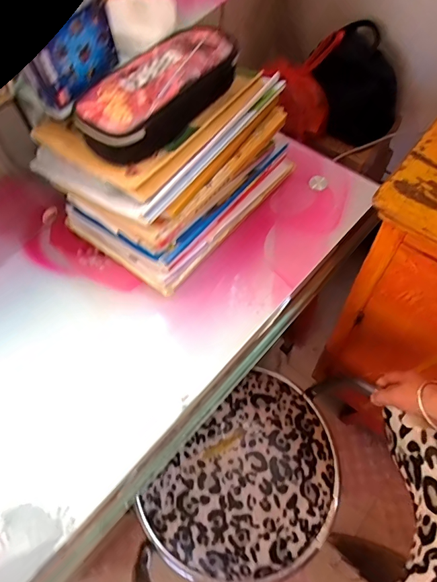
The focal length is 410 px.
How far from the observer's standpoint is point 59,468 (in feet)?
1.612

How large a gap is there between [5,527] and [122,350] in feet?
0.773

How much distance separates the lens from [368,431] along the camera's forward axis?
3.834 ft

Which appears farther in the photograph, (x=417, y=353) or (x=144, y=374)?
(x=417, y=353)

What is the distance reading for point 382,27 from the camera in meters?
0.953

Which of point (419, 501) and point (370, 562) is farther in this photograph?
point (370, 562)

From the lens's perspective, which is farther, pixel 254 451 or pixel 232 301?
pixel 254 451

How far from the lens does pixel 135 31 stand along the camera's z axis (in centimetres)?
53.5

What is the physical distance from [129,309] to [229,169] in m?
0.241

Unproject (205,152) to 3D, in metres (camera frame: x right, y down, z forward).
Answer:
(-0.016, -0.171, 0.508)

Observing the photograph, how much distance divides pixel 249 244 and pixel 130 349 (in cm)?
23.4

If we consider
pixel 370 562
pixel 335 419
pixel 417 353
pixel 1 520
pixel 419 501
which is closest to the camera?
pixel 1 520

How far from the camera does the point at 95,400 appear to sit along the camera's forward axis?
0.540m

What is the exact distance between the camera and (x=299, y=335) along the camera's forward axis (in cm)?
144.8

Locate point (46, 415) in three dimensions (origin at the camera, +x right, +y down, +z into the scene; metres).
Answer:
(-0.222, 0.161, 0.529)

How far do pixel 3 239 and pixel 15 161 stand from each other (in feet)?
0.548

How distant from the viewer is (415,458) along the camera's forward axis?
1.784 feet

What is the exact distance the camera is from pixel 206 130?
0.507 m

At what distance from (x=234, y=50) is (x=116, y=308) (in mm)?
376

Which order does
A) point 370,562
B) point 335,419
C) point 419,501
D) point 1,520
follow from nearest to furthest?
point 1,520 → point 419,501 → point 370,562 → point 335,419

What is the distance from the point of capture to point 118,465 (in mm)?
489

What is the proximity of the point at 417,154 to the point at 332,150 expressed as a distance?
0.463m

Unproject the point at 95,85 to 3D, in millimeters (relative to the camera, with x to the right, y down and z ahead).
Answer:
(-145, -243, 482)
